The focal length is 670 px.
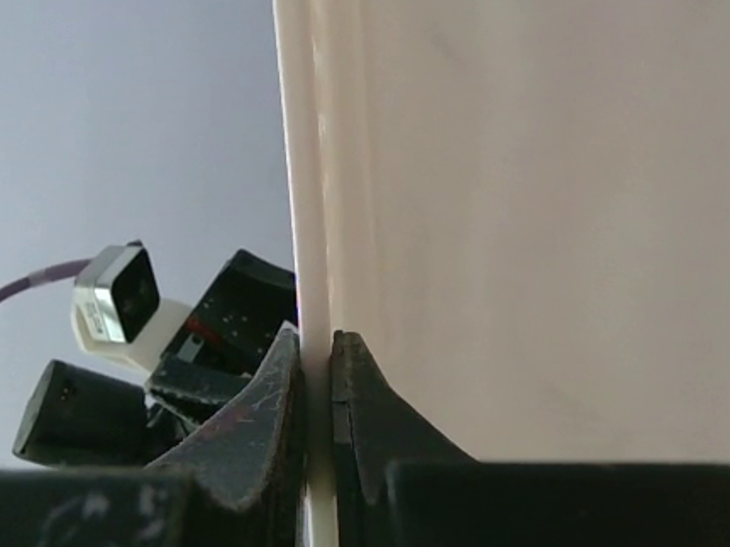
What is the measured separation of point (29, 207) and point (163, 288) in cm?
21.2

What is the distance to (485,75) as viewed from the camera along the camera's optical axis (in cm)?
19.5

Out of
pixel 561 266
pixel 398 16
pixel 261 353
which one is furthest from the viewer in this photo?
pixel 261 353

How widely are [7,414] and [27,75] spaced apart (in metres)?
0.462

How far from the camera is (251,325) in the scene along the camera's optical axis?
392mm

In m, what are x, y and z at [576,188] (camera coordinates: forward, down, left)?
(0.205, -0.026, -0.065)

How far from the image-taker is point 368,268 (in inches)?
7.92

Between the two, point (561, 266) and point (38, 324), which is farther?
point (38, 324)

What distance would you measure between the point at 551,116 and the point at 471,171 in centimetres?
2.9

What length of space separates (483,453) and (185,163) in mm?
777

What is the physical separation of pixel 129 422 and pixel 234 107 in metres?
0.605

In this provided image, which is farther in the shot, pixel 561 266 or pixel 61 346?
pixel 61 346

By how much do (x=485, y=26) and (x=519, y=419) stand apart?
124 mm

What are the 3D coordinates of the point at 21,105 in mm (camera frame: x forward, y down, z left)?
(872, -227, 466)

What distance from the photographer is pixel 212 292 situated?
1.287 ft

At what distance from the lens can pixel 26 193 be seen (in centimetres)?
88.7

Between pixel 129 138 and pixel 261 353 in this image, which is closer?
pixel 261 353

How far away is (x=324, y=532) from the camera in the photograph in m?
0.107

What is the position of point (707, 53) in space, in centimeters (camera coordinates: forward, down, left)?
(19.9, -6.6, -10.3)

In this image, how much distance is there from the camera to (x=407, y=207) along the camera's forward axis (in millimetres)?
200

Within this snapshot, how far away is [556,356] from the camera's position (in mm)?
216

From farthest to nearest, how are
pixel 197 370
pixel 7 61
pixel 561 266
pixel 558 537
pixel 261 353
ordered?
1. pixel 7 61
2. pixel 261 353
3. pixel 197 370
4. pixel 561 266
5. pixel 558 537

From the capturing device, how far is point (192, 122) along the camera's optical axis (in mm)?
905
